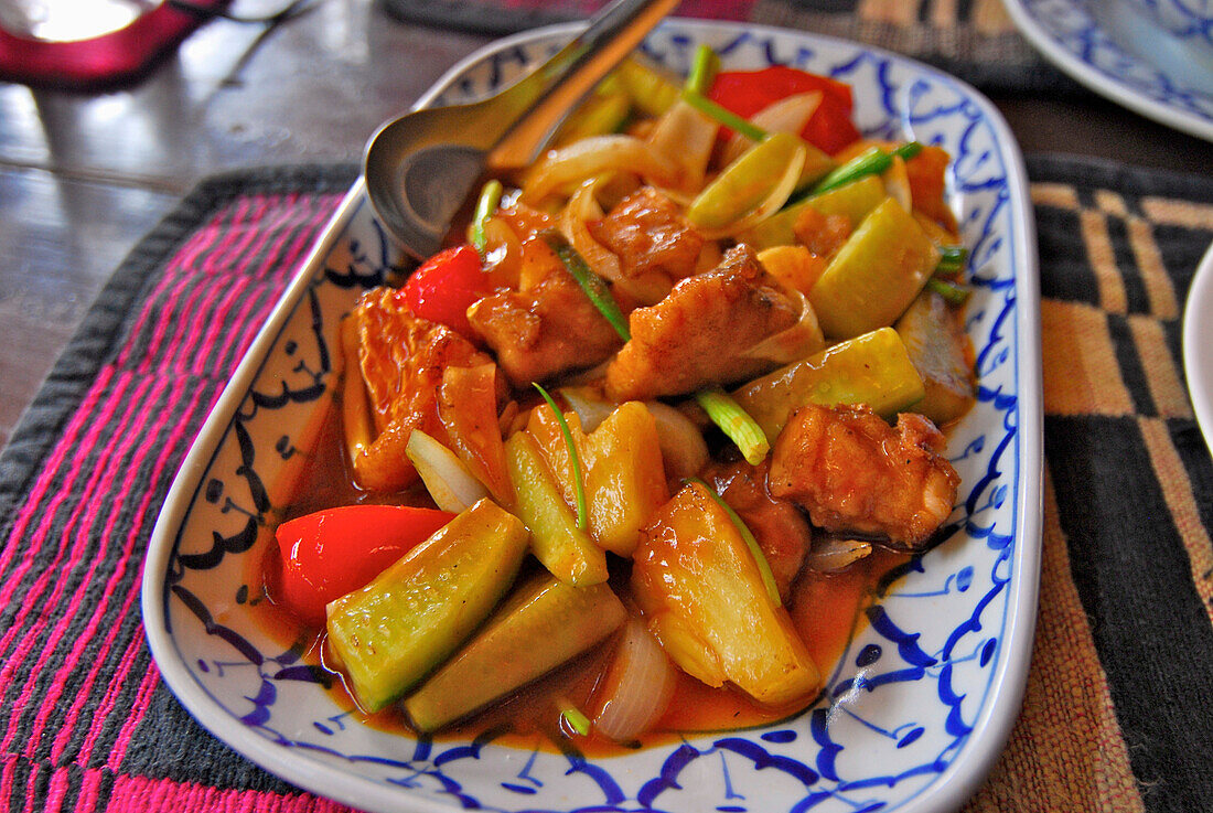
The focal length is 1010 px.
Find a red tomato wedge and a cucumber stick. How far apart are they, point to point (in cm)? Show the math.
Red tomato wedge: pixel (346, 551), depth ≈ 20.2 cm
Cucumber stick: pixel (518, 648), depth ≈ 19.2 cm
Difference across the image ≈ 3.9 cm
Depth difference = 20.2 - 19.2 = 1.0 cm
Distance = sqrt(difference across the image^2 + depth difference^2) = sqrt(3.9^2 + 1.0^2) = 4.0 cm
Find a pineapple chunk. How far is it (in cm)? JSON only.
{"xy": [717, 605], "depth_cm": 19.6}
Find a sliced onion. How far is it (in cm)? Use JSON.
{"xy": [597, 164], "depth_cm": 28.5}
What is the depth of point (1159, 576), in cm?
22.1
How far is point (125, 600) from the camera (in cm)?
21.5
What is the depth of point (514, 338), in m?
0.232
